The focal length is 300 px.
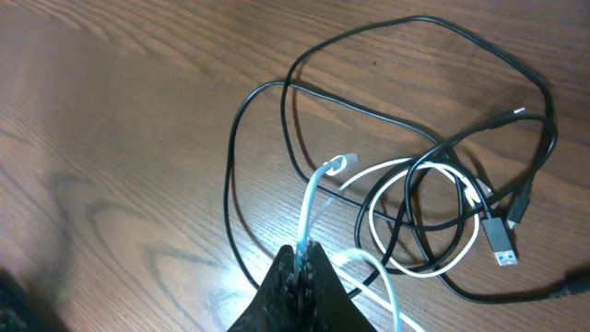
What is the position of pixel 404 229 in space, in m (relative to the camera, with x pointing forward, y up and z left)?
(0.257, -0.056, -0.097)

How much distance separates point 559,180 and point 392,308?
0.534ft

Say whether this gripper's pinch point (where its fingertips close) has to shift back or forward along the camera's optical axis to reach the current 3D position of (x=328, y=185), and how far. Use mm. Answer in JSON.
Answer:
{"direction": "forward", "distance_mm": 188}

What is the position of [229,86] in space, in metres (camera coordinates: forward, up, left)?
(0.328, 0.086, 0.069)

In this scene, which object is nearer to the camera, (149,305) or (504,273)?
(504,273)

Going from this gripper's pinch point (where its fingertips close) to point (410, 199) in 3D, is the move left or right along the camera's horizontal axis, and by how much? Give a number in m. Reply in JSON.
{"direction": "right", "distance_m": 0.099}

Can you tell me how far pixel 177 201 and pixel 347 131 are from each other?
8.12 inches

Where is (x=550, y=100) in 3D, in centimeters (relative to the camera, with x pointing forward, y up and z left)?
(22.6, 4.9, -19.8)

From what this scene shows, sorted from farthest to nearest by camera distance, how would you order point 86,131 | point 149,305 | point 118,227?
point 86,131 > point 118,227 > point 149,305

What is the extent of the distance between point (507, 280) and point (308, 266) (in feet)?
0.75

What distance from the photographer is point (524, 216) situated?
0.23 m

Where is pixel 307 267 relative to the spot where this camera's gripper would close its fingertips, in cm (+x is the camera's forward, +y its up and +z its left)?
(-1.3, 0.7, -0.4)

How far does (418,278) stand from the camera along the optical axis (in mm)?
251

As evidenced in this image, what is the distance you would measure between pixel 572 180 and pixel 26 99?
0.67 meters

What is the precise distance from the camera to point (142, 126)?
14.45 inches

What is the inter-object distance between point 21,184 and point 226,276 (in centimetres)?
36.9

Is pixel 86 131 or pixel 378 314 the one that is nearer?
pixel 378 314

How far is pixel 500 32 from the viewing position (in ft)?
0.79

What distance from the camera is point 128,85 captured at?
0.38 m

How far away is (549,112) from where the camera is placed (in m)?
0.23

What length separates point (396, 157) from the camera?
0.26m

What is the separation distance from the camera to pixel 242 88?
32.1 cm

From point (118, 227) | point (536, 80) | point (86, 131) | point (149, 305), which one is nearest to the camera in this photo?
point (536, 80)

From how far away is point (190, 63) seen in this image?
34.8 cm

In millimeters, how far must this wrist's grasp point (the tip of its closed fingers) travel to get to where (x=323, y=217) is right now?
190

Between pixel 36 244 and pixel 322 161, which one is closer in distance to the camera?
pixel 322 161
